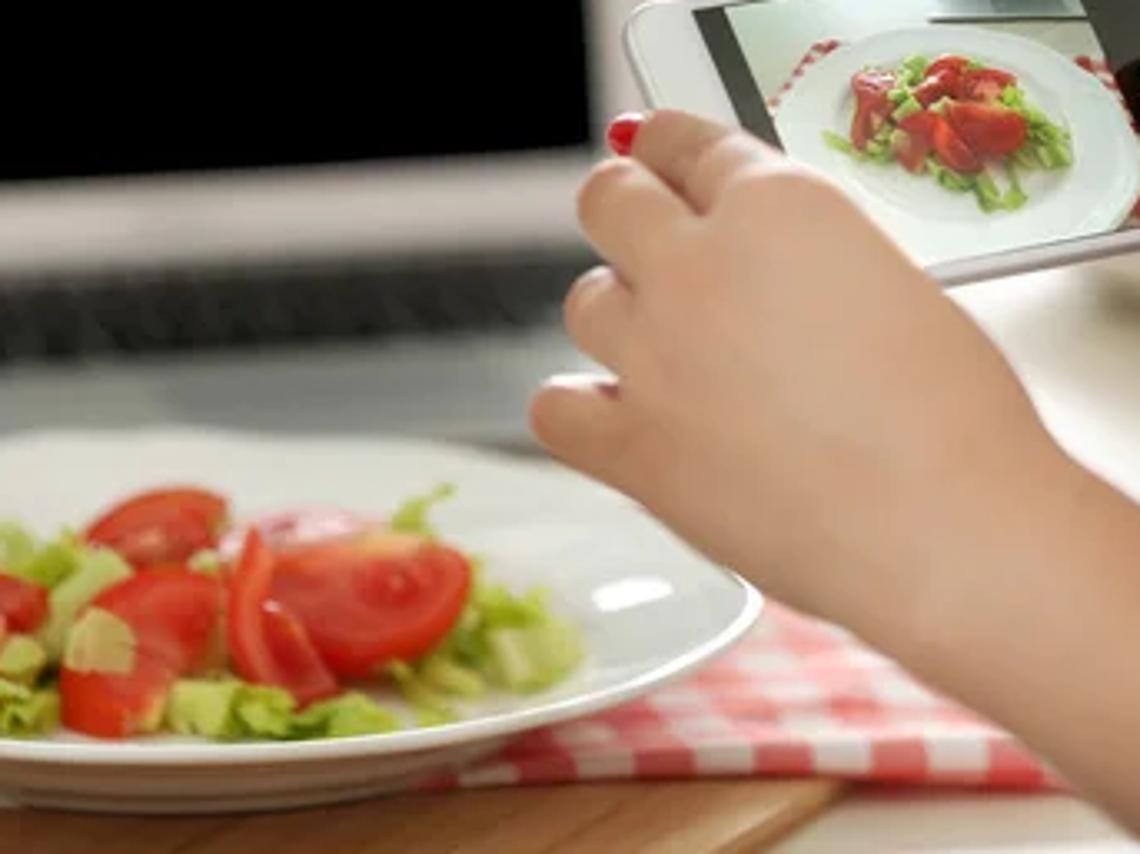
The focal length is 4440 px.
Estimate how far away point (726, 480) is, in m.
0.844
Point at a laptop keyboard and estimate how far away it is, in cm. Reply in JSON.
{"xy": [174, 310], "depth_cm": 133.7}
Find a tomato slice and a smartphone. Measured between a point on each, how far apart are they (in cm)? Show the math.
Tomato slice: at (373, 596), depth ≈ 96.9 cm
Smartphone: at (992, 98), depth ≈ 96.8 cm
Gap across the image ≈ 17.3 cm
Depth gap = 96.9 - 96.8 = 0.1 cm
Straight-line distance = √(gap across the image² + depth gap²) = √(17.3² + 0.1²) = 17.3 cm
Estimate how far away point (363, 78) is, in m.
1.402
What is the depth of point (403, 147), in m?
1.405
